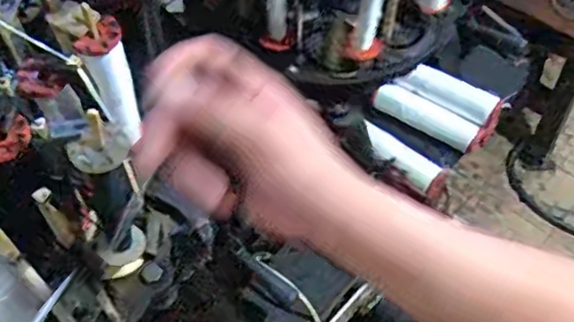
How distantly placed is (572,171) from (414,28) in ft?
3.281

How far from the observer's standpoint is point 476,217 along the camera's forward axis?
151.4cm

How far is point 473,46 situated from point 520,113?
2.263 ft

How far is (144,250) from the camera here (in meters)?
0.562

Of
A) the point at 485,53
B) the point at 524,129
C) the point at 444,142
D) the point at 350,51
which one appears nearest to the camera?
the point at 350,51

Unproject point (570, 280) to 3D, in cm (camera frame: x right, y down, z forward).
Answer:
(16.5, 6.9, 38.1)

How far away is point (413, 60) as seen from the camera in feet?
2.413

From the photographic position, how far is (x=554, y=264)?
0.385 metres

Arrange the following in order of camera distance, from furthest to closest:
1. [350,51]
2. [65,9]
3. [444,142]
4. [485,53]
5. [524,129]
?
[524,129]
[485,53]
[444,142]
[350,51]
[65,9]

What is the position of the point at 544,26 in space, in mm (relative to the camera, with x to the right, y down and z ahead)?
(402, -211, 996)

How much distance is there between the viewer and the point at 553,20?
3.196 feet

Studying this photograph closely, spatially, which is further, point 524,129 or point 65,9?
point 524,129

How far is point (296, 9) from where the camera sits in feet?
2.177

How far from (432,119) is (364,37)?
226 mm

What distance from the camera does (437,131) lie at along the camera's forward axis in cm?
85.0

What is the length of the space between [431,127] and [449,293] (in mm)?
507

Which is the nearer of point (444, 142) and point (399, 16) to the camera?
point (399, 16)

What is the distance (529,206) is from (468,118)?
2.657ft

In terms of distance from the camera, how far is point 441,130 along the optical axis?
848 millimetres

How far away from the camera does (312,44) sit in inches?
27.08

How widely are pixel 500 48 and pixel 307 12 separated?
15.40 inches

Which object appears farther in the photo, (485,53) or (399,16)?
(485,53)

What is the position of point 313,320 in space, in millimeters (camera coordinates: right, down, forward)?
(31, 191, 759)
